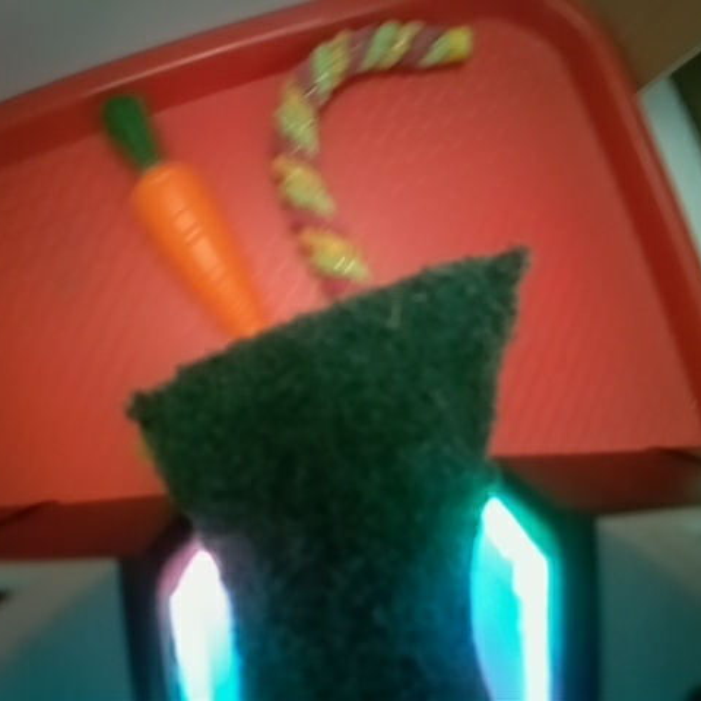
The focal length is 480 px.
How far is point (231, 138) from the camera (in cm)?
20.6
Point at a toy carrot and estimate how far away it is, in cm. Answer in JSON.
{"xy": [173, 203], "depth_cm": 18.2}
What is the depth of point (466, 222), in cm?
21.8
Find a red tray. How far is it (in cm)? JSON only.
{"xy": [50, 313], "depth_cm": 19.7}
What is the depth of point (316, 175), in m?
0.198
